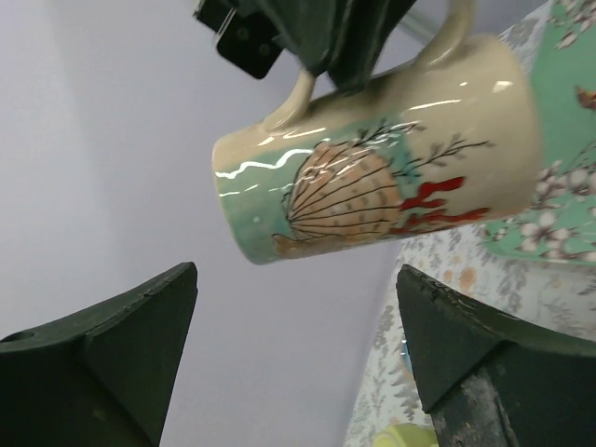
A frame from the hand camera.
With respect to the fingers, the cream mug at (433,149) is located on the right.
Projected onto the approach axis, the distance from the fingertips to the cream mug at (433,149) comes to 40 millimetres.
